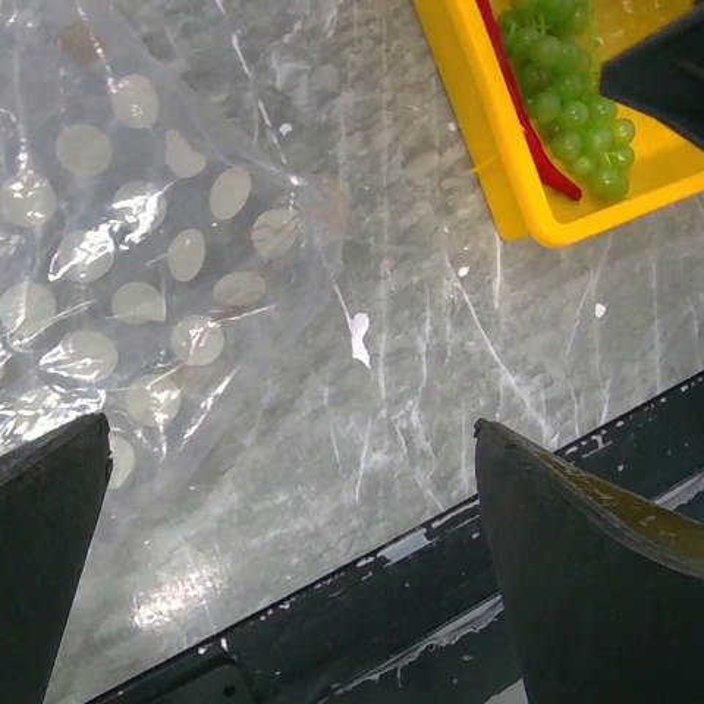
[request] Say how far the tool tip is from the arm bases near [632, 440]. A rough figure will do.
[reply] 37 centimeters.
